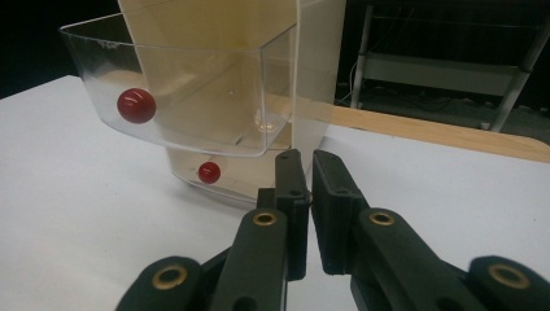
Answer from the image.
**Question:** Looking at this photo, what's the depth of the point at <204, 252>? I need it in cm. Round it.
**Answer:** 23 cm from the camera.

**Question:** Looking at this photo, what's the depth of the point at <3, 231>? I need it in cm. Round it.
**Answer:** 24 cm from the camera.

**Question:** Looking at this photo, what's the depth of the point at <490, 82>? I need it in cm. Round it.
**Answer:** 139 cm from the camera.

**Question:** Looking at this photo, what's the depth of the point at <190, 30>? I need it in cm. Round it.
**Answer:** 25 cm from the camera.

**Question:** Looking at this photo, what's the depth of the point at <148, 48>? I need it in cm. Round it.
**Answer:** 13 cm from the camera.

